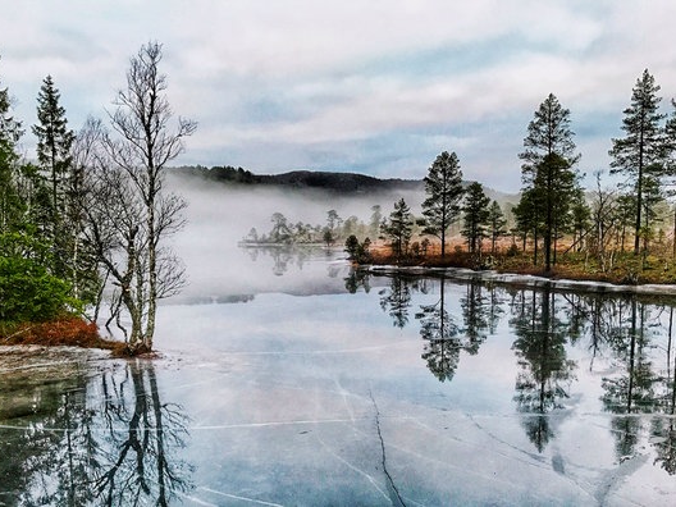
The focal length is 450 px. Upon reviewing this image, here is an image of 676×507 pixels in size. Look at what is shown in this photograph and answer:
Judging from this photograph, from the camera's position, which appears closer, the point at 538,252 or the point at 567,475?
the point at 567,475

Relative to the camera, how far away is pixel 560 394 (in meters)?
12.3

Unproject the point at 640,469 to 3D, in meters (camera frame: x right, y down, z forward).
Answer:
(5.42, 3.86, 8.02)

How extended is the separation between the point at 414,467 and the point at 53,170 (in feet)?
103

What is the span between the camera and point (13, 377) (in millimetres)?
13534

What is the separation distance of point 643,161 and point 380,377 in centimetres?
4170

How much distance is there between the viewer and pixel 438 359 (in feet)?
52.5

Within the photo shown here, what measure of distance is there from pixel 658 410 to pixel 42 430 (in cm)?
1431

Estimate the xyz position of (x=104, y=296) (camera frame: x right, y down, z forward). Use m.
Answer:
(-19.41, 3.57, 36.90)

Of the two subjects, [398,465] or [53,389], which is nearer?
[398,465]

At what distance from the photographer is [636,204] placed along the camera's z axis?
45.0 meters

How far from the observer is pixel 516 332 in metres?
20.4

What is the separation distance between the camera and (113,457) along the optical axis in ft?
27.7

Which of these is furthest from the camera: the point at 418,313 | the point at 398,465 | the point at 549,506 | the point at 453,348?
the point at 418,313

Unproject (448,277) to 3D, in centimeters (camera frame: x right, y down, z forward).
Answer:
(1169, 250, 4716)

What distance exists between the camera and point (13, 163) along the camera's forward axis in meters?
25.1

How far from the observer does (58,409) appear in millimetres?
11020

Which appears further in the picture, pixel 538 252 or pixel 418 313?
pixel 538 252

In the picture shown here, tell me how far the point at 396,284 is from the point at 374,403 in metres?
30.3

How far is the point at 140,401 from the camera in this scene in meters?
11.7

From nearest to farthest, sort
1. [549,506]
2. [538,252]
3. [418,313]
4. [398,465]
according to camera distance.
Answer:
[549,506]
[398,465]
[418,313]
[538,252]

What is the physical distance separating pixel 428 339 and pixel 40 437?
554 inches

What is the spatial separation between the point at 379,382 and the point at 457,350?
17.1 feet
